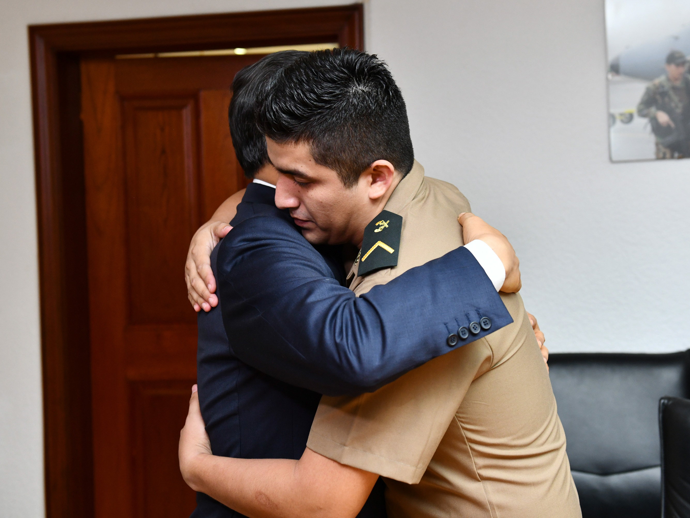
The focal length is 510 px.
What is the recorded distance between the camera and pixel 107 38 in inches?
80.8

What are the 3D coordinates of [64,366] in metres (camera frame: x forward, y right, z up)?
(2.12, -1.15, -0.44)

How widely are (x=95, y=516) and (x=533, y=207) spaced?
2.27 metres

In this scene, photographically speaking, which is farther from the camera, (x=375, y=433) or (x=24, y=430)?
(x=24, y=430)

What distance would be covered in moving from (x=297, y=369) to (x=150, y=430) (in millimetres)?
1800

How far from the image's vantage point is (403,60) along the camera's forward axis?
1.91 meters

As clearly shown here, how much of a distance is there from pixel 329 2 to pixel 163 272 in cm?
128

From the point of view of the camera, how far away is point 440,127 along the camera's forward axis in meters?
1.91

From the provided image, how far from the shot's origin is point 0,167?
2084 millimetres

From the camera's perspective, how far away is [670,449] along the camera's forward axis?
131cm

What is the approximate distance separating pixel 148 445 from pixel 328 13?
192cm

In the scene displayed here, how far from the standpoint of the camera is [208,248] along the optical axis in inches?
45.3

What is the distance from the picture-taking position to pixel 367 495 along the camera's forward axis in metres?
0.77

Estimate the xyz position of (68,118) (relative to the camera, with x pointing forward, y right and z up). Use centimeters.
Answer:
(215, -115, 58)

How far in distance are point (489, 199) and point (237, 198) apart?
3.15 feet

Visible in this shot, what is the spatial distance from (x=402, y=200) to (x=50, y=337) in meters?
1.83

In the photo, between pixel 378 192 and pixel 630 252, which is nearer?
pixel 378 192

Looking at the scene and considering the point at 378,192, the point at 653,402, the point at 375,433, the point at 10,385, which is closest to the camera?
the point at 375,433

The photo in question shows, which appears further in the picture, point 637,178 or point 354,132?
point 637,178

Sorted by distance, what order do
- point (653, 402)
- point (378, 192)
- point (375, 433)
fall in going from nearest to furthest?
point (375, 433) < point (378, 192) < point (653, 402)

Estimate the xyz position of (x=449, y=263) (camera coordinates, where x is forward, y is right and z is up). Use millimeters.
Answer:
(688, 141, -5)

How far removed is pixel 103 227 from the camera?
222 cm

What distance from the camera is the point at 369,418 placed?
2.41 ft
